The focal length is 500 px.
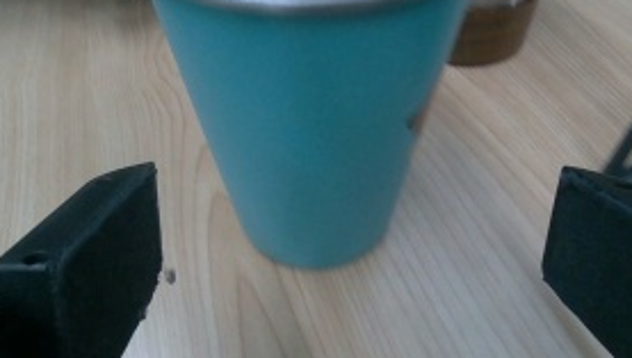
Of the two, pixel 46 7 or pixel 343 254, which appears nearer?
pixel 343 254

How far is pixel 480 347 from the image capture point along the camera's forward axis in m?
0.158

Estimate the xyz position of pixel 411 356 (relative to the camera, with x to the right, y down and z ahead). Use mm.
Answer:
(30, 56, 156)

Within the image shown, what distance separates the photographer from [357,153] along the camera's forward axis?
0.130 metres

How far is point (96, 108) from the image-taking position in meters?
0.233

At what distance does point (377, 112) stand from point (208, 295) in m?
0.092

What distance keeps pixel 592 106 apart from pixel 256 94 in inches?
7.24

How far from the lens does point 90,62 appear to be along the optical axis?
0.257 metres

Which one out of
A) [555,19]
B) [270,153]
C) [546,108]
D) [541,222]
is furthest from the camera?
[555,19]

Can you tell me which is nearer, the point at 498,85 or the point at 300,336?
the point at 300,336

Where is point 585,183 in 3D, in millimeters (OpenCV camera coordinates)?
(45, 1, 83)

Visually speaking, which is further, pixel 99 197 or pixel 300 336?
pixel 300 336

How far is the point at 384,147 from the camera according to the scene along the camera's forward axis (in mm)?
132

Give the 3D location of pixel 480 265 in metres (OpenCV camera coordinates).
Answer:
(0.058, 0.031, 0.177)

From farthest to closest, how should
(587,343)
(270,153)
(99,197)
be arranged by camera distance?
1. (587,343)
2. (270,153)
3. (99,197)

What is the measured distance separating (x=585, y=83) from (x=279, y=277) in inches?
6.94

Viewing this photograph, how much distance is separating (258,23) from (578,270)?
7.3 centimetres

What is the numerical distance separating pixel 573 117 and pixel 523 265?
8.7 centimetres

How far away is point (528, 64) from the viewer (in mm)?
251

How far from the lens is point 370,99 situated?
114 millimetres

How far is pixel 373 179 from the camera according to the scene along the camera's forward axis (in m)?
0.142

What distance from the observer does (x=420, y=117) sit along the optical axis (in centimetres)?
13.7
